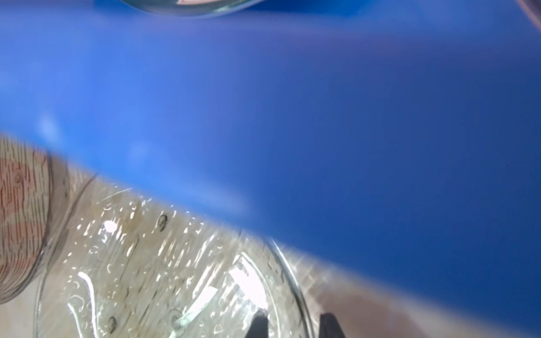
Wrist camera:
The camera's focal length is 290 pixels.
What depth does the camera see pixel x=160, y=310 at?
Answer:
15.0 centimeters
What depth would a depth sensor at the camera report for pixel x=76, y=330?
Answer:
17.8 centimeters
Taking depth into account, what's the distance between pixel x=42, y=232 and pixel x=76, y=330?
Answer:
6.3 centimeters
Which one is closer to the lens, pixel x=125, y=266 or pixel x=42, y=232, in this image?
Answer:
pixel x=125, y=266
